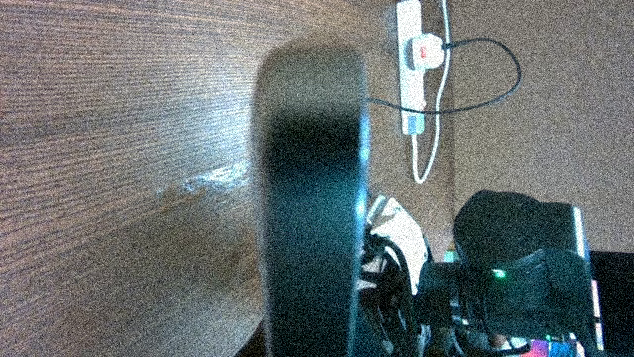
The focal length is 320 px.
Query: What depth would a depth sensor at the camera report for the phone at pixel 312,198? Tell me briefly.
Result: About 4.5 cm.
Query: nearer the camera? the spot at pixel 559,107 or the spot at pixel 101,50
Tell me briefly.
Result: Going with the spot at pixel 101,50.
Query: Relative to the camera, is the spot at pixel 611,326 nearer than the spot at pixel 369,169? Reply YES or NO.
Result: YES.
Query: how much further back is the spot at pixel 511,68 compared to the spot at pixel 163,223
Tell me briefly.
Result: Something like 57.1 cm.
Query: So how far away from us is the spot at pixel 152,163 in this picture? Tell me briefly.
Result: I'd estimate 18.4 cm.
